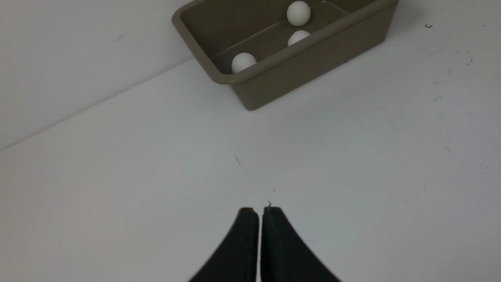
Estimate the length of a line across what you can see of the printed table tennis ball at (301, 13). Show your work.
True size ≈ 3.9 cm
Opposite edges: (287, 13), (310, 13)
Size in the image = 310 − 287 = 23 px
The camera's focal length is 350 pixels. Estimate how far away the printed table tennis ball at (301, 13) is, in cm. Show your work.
Distance from the camera = focal length × true size / size in the image = 350 × 3.9 / 23 = 59.3 cm
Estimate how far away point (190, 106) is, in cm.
54.7
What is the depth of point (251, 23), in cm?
60.9
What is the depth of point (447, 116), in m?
0.429
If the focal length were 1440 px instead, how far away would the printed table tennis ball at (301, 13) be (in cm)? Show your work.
Distance from the camera = focal length × true size / size in the image = 1440 × 3.9 / 23 = 244.2 cm
